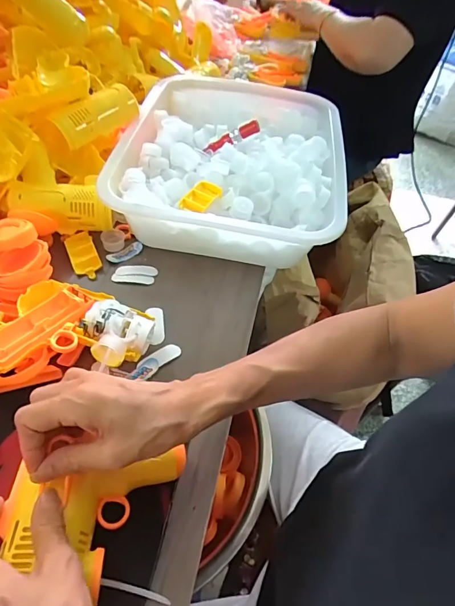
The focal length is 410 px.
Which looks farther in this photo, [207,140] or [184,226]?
[207,140]

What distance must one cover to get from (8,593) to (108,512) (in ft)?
0.34

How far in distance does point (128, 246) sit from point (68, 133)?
0.16m

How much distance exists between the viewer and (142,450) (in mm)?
273

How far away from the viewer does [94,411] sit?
0.27 metres

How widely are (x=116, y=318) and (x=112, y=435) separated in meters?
0.16

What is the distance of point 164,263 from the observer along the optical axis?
0.52m

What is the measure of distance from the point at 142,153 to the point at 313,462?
0.48 meters

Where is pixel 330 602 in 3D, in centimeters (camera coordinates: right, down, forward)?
(6.4, 18.7, 25.3)

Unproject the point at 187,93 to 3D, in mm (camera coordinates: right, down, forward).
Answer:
(-66, -345, 670)

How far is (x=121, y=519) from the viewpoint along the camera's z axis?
312 mm

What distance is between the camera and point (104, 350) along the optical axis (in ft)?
1.27

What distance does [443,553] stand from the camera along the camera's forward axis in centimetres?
19.3

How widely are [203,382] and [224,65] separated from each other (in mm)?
848

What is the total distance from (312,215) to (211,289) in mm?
156

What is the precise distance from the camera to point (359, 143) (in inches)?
37.74

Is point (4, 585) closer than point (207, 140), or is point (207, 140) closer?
point (4, 585)

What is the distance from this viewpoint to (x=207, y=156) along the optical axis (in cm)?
58.6

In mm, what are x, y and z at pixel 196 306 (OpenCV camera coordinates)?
(-37, 4, 487)

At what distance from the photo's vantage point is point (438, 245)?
64.89 inches

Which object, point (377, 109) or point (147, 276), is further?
point (377, 109)

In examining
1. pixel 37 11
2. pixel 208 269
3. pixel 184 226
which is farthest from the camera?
pixel 37 11

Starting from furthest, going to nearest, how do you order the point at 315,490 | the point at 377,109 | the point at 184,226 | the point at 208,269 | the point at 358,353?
the point at 377,109
the point at 208,269
the point at 184,226
the point at 315,490
the point at 358,353
